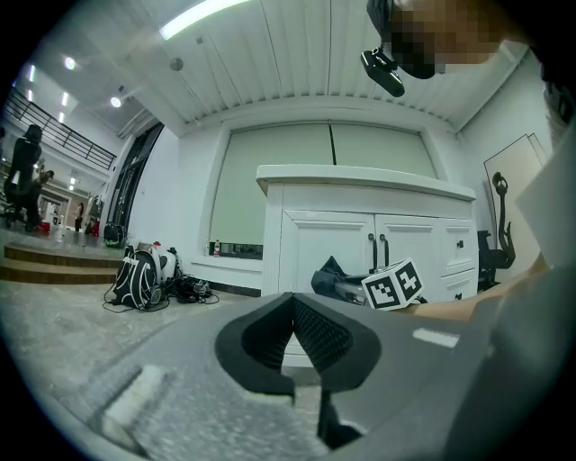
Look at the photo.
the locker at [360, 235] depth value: 36.9 cm
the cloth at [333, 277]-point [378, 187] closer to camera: The cloth at [333, 277]
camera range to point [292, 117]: 180.1 cm
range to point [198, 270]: 147.1 cm
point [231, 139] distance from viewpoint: 198.7 cm
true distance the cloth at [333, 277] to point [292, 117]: 238.2 cm
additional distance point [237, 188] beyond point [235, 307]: 168.0 cm
